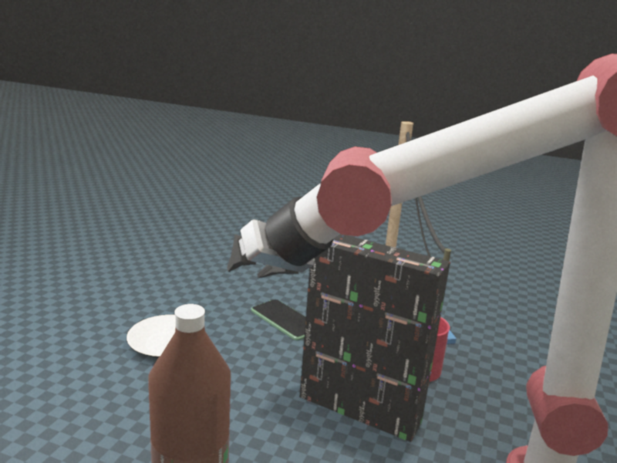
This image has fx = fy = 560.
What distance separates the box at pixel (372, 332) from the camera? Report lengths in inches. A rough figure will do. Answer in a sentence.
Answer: From the lens, the box at pixel (372, 332) is about 33 inches away.
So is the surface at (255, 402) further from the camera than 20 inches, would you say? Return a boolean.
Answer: true
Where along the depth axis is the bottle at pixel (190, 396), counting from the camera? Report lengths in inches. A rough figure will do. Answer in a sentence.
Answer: Seen from the camera, the bottle at pixel (190, 396) lies at a depth of 23 inches.
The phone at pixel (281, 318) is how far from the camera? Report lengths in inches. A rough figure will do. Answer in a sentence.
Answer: The phone at pixel (281, 318) has a depth from the camera of 47 inches.
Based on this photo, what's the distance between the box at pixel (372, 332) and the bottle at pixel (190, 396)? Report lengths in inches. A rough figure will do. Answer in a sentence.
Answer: As the crow flies, the box at pixel (372, 332) to the bottle at pixel (190, 396) is 14 inches.
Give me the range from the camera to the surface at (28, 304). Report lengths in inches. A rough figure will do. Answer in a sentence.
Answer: The surface at (28, 304) lies at roughly 46 inches from the camera.
